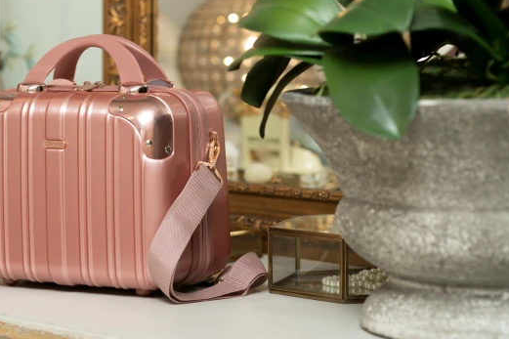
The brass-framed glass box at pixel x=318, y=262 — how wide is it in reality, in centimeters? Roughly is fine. About 13 cm.
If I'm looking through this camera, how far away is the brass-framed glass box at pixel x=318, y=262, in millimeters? About 1706 mm.
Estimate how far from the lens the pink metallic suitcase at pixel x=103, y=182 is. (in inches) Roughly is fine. About 62 in.
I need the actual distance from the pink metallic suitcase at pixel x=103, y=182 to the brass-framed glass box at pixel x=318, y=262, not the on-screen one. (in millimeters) About 295 mm.
